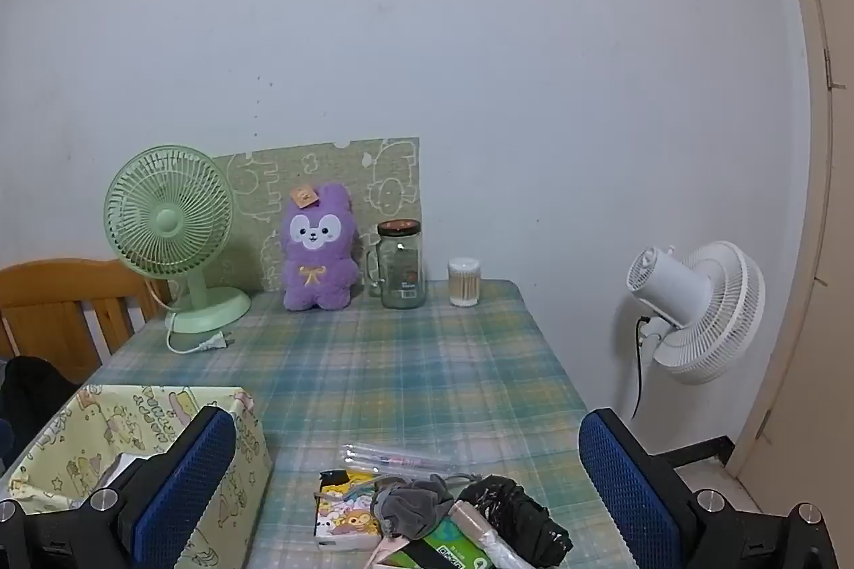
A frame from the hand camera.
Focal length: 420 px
In real life, the purple plush is about 21.7 cm long.
To fit around the purple plush, the fingers should spread 11.8 cm.
Relative to the camera, the patterned fabric bin seen at (102, 423) sits at a depth of 33.1 cm.
